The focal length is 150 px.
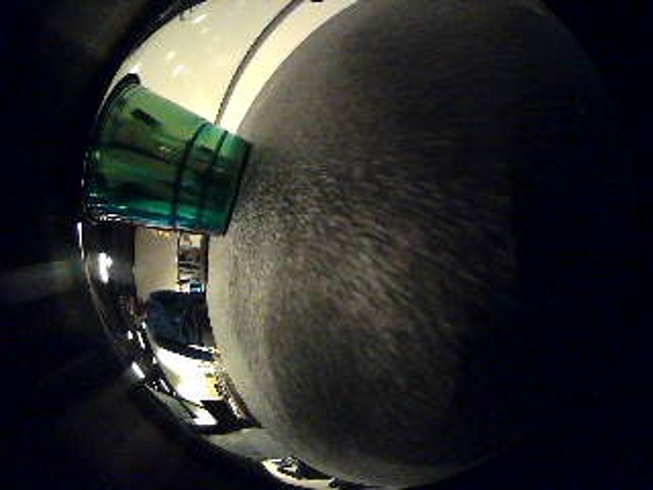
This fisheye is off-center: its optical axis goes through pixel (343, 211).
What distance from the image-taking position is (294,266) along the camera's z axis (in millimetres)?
32

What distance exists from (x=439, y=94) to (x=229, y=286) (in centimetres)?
13.1

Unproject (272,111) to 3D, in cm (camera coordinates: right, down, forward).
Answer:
(-6.3, -6.9, 8.9)

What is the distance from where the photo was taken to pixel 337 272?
0.083 ft

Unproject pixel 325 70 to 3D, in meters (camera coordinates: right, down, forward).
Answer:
(-0.018, -0.070, 0.061)

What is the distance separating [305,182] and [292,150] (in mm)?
18

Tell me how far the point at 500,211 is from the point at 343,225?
0.94 inches

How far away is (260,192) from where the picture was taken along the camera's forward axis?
0.179 feet

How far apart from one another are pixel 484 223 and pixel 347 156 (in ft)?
0.089

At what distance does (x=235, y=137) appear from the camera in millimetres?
78

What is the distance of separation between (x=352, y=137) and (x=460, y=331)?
0.131 ft

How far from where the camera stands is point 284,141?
5.4 centimetres

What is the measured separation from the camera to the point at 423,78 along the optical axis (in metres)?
0.026

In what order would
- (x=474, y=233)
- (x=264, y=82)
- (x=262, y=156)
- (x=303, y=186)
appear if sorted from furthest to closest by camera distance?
(x=264, y=82)
(x=262, y=156)
(x=303, y=186)
(x=474, y=233)

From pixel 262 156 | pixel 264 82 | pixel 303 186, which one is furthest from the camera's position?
pixel 264 82

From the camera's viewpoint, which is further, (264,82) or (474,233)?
(264,82)

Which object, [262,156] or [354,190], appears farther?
[262,156]

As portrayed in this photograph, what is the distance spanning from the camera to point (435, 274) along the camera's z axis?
0.059ft

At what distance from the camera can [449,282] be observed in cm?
1.7

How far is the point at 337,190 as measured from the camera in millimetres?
30

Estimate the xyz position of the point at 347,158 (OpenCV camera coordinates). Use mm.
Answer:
(-3, -10, 31)

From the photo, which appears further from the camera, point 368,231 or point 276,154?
point 276,154
